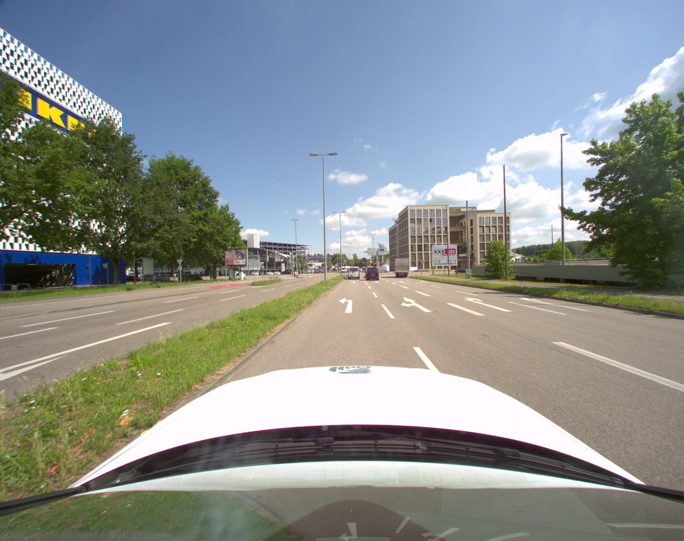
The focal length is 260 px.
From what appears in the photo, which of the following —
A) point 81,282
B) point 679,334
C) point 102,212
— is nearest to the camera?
point 679,334

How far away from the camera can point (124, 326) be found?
298 inches

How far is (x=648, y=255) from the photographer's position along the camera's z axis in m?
14.6

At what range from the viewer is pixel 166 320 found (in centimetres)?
825

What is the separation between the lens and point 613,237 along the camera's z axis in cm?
1479

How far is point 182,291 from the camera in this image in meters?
24.0

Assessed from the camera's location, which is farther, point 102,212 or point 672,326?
point 102,212

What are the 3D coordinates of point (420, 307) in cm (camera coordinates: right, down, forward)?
(292, 149, 1017)

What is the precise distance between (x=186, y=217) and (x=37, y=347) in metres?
36.2

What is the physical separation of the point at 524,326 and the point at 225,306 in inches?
445

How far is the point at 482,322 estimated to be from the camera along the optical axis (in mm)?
7123

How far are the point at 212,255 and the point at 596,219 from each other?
4548 cm

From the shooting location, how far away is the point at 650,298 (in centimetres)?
964

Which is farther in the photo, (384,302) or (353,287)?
(353,287)

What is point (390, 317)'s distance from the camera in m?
8.12

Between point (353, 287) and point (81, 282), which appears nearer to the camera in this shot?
point (353, 287)

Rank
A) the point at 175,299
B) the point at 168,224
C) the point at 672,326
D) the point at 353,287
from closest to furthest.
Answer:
the point at 672,326 → the point at 175,299 → the point at 353,287 → the point at 168,224

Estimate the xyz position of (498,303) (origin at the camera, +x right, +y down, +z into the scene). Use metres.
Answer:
(6.52, 1.45, 11.03)

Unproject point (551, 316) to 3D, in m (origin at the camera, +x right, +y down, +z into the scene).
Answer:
(6.31, 1.45, 7.91)

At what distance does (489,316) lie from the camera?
26.5 feet

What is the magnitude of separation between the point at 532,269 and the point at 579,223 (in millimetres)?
16685

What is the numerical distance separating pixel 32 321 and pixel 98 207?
18.4 metres

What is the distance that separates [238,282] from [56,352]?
3536 cm
